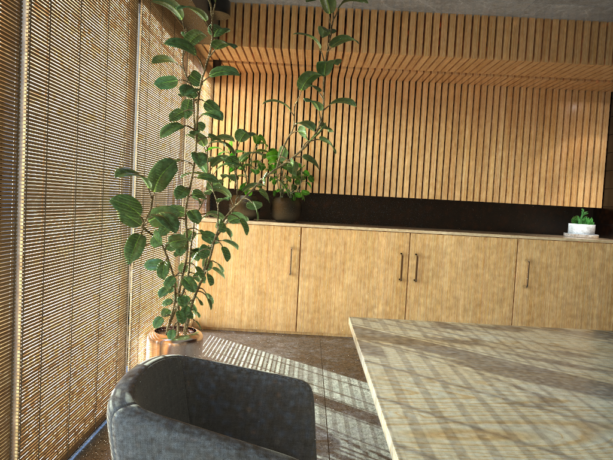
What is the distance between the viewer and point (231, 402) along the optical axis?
79.0 inches

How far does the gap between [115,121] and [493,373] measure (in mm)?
2669

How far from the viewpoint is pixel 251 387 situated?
202 centimetres

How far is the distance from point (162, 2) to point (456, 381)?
3372mm

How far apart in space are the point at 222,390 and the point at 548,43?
5013mm

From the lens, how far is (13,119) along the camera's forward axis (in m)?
2.22

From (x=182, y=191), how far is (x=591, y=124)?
5.32 metres

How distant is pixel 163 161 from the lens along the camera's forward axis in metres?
3.37

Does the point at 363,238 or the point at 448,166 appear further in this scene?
the point at 448,166

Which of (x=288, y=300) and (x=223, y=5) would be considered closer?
(x=223, y=5)

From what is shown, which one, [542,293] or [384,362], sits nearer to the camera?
[384,362]

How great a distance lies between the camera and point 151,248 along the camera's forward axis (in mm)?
4302

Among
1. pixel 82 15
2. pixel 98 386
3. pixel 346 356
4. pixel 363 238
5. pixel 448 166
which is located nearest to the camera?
pixel 82 15

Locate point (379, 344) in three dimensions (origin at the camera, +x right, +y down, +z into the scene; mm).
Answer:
(312, 489, 2277)

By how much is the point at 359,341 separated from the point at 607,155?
5.64m

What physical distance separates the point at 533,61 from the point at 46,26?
4635 mm

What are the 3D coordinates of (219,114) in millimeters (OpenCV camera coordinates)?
(-569, -758, 3491)

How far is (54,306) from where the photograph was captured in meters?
2.67

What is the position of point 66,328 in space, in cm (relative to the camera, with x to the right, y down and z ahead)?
(-128, 53, 283)

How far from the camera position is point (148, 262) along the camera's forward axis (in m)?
3.96

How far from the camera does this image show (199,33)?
3.81m

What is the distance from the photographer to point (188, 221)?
5.56 m

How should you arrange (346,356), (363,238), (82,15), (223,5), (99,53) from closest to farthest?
(82,15), (99,53), (223,5), (346,356), (363,238)
